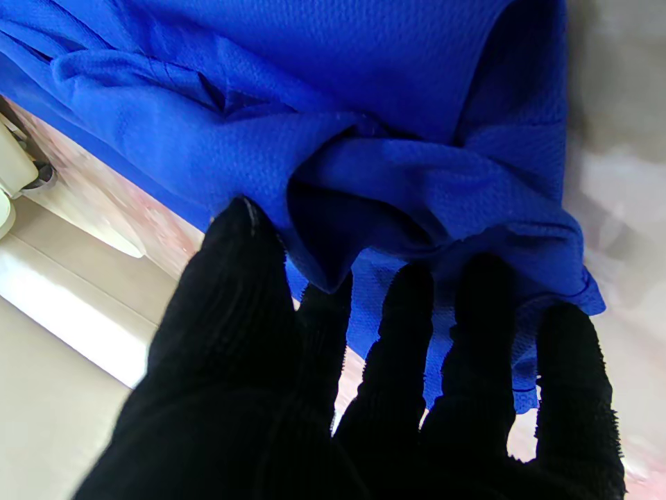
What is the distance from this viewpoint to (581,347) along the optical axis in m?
0.103

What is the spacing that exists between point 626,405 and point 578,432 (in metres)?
0.075

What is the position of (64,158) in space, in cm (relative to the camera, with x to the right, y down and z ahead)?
(-34.7, -11.8, 49.8)

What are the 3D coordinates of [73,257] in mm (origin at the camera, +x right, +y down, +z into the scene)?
(-403, 12, 597)

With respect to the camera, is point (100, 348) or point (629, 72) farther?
point (100, 348)

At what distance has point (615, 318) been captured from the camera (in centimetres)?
12.1

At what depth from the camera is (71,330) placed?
0.534 meters

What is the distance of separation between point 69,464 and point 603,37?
1.991 ft

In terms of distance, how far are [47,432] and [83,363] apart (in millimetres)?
88

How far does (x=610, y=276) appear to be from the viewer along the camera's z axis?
11.2cm

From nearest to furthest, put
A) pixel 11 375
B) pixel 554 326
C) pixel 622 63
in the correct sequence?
pixel 622 63 → pixel 554 326 → pixel 11 375

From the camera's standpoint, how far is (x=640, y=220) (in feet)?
0.316

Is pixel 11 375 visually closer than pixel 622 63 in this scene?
No

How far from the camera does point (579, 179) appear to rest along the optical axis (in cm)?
10.0

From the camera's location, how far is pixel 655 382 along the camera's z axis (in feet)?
0.416

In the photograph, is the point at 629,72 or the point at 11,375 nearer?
the point at 629,72

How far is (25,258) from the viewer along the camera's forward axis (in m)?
0.589

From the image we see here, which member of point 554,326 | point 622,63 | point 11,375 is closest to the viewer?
point 622,63

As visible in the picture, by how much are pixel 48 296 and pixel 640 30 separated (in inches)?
27.00

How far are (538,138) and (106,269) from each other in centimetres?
63.9

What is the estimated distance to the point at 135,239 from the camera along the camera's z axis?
0.547 metres

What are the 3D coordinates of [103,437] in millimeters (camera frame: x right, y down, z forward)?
(-287, 233, 473)

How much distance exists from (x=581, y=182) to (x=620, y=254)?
0.084 feet
